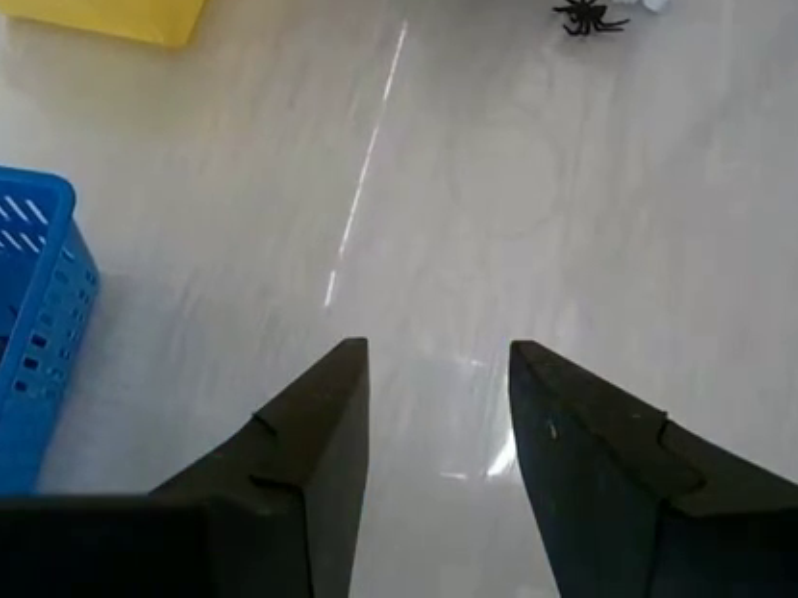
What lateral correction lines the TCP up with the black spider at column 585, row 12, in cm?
Right by 8.0 cm
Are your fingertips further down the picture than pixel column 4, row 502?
No
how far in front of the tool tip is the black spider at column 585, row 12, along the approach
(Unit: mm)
206 mm
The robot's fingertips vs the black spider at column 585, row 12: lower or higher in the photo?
Lower
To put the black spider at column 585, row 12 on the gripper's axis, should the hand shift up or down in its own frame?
Up
